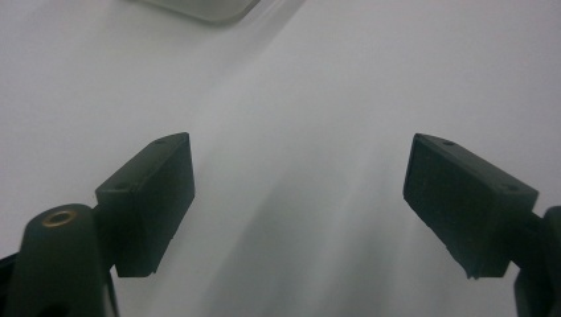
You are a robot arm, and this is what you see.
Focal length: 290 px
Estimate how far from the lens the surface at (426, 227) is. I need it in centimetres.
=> About 11.5 cm from the camera.
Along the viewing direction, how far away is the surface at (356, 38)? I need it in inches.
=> It's roughly 7.0 in from the lens.
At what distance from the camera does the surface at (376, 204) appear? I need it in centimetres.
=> Roughly 12.3 cm from the viewpoint.
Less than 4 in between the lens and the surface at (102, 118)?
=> Nope.
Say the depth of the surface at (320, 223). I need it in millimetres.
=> About 121 mm from the camera.
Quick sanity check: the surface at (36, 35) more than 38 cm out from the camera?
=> Nope.
